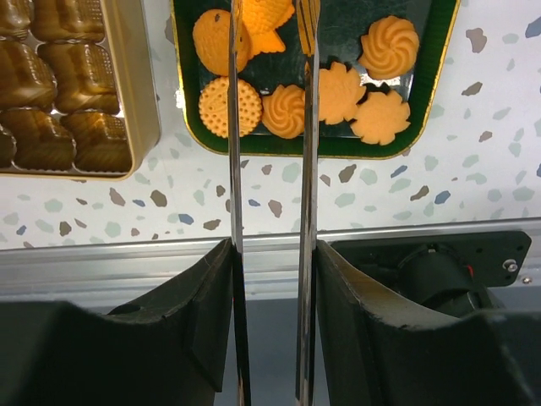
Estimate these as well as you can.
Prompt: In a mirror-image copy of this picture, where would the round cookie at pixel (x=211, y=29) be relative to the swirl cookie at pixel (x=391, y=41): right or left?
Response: right

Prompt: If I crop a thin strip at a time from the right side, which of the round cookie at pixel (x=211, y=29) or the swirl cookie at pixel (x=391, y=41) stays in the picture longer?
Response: the round cookie

